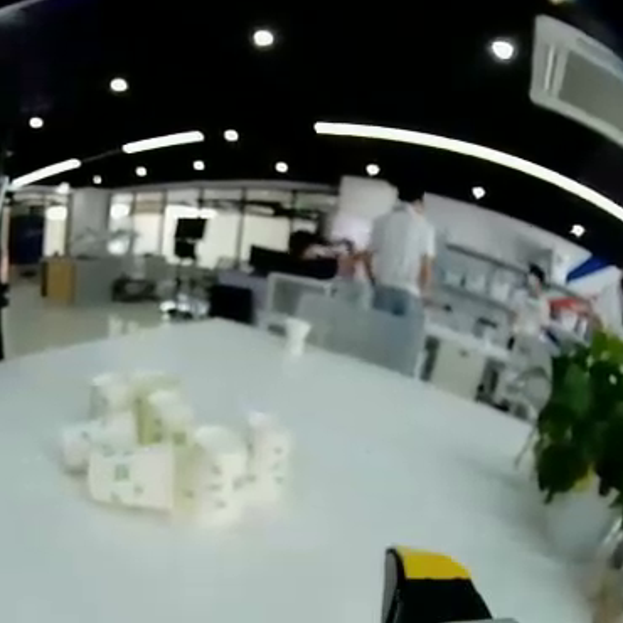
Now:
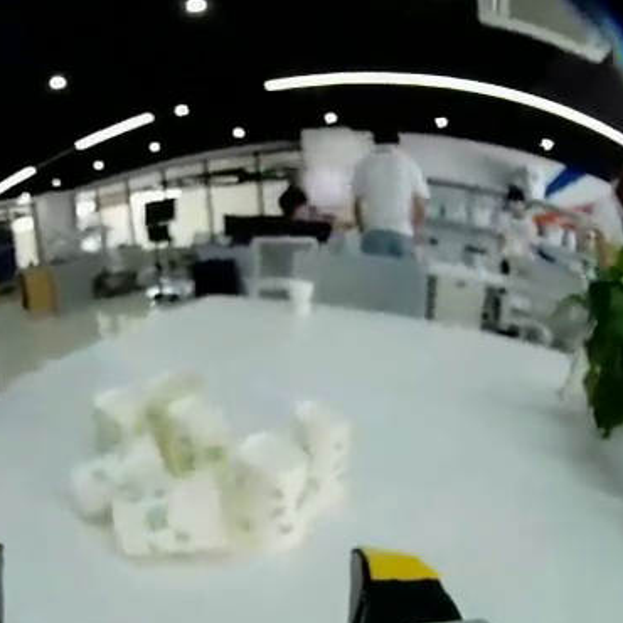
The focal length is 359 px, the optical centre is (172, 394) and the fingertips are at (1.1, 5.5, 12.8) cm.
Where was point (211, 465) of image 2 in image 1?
[174, 445]
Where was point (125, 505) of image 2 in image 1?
[99, 458]
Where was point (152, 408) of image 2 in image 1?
[138, 395]
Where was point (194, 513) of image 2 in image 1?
[150, 473]
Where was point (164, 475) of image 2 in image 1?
[134, 443]
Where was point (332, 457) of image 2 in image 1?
[271, 458]
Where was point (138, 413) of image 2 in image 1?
[126, 396]
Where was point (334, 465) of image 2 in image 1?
[272, 466]
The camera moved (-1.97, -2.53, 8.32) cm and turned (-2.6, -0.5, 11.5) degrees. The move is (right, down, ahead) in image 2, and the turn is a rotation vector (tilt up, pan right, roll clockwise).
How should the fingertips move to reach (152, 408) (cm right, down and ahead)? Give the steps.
Match in image 1: (138, 395)
Lens distortion: small
Corrected for the turn = (138, 395) rotated by (2.6, 0.5, -11.5) degrees = (140, 385)
Shift in y = 385 − 408 = -23 px
Pixels from centre = 385 − 394 = -9 px
Depth = (focal length × move down − pixels from centre × move ahead) ÷ shift = (359 × (-2.53) − (-9) × 8.32) ÷ (-23) = (-908.27 − (-74.88)) ÷ (-23) = -833.39 ÷ (-23) = 36.2 cm
Right of the camera = (x − centre x) × depth ÷ focal length = (152 − 172) × 36.2 ÷ 359 = -2.0 cm
Down from the camera = (y − centre y) × depth ÷ focal length = (408 − 394) × 36.2 ÷ 359 = 1.4 cm
Offset = (right, down, depth) − fingertips = (-2.0, 1.4, 36.2) − (1.1, 5.5, 12.8) = (-3.1, -4.1, 23.4) cm
Would closing now pinch that exact spot? no
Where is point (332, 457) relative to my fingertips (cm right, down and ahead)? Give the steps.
Match in image 1: (271, 458)
Lens distortion: too large to triangulate
Depth ≈ 28.5 cm
Right of the camera ≈ 13.8 cm
Down from the camera ≈ 5.5 cm
Offset = (right, down, depth) − fingertips = (13.8, 5.5, 28.5) − (1.1, 5.5, 12.8) = (12.7, 0.0, 15.7) cm
Would closing now pinch that exact spot? no
